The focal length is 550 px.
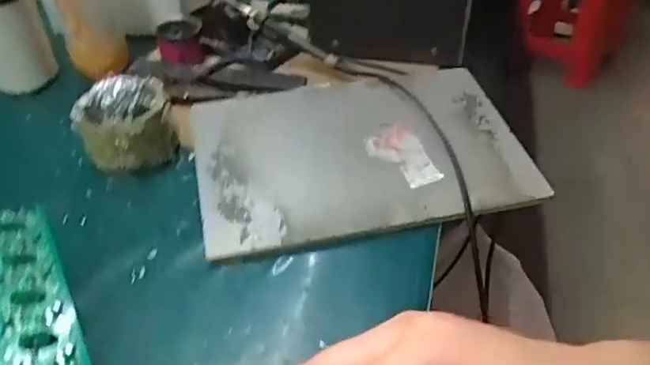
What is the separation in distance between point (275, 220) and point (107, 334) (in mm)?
151

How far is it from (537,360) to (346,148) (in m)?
0.314

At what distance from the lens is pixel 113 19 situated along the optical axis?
2.302 feet

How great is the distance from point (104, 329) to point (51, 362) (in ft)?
0.295

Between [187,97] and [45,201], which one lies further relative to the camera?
[187,97]

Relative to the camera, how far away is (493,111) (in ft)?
1.832

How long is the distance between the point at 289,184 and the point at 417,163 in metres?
0.120

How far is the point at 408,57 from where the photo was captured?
69.7cm

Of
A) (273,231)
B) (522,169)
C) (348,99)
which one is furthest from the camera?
(348,99)

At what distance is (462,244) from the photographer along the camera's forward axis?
71.7 cm

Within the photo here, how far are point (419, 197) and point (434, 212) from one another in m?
0.021

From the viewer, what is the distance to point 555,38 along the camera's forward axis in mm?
2606

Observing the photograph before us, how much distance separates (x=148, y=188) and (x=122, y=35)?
29.0 cm

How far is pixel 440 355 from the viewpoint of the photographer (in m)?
0.203

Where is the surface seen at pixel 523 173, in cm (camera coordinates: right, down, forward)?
(18.1, -0.8, 50.5)

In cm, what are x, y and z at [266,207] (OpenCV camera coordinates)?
(-4.9, 2.1, 46.9)

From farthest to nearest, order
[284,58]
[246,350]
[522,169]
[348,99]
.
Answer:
[284,58]
[348,99]
[522,169]
[246,350]

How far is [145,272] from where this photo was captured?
43.6 cm

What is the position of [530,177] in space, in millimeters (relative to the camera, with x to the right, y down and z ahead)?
(187, -5, 502)

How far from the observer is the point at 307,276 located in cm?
43.0

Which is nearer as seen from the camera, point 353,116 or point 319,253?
point 319,253

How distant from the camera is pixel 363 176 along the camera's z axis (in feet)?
1.643

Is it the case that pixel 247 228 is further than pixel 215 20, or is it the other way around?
pixel 215 20
